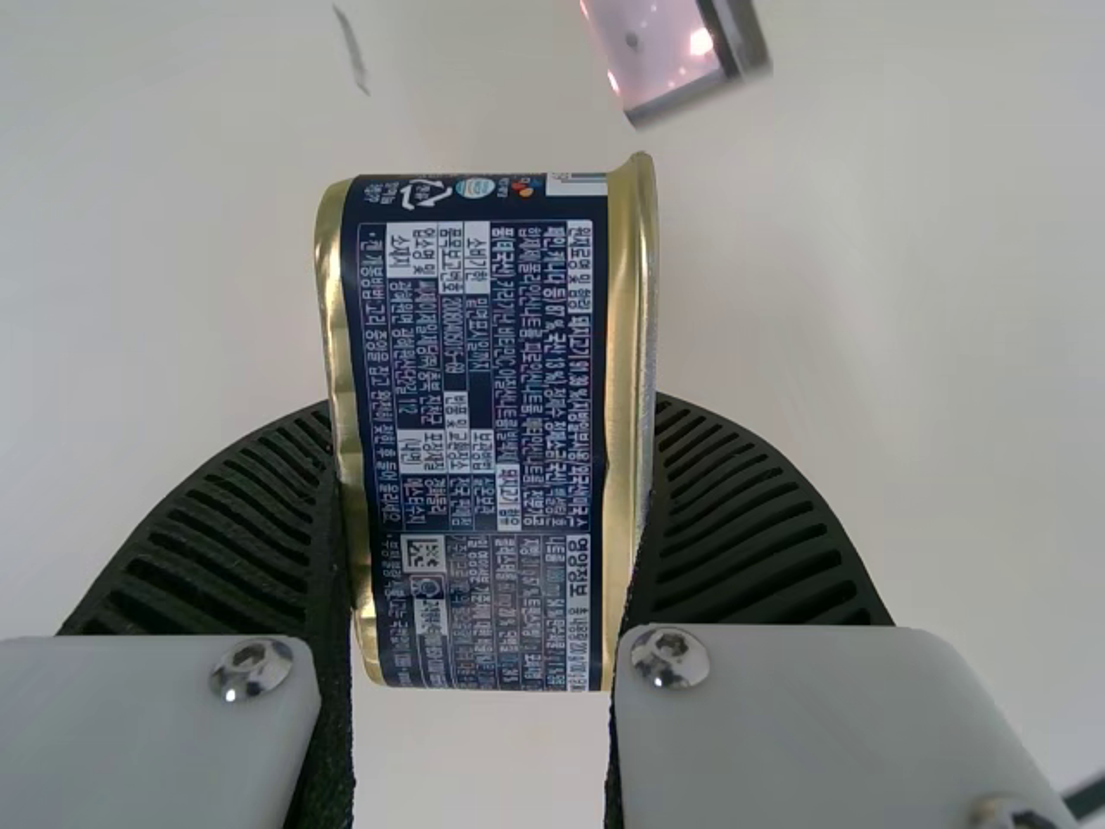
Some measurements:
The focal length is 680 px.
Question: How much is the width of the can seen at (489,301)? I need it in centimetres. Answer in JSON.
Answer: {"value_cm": 4.6}

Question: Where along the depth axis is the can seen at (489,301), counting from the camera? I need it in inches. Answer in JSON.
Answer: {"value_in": 3.6}

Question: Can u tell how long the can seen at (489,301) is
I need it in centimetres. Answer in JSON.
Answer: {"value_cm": 7.9}

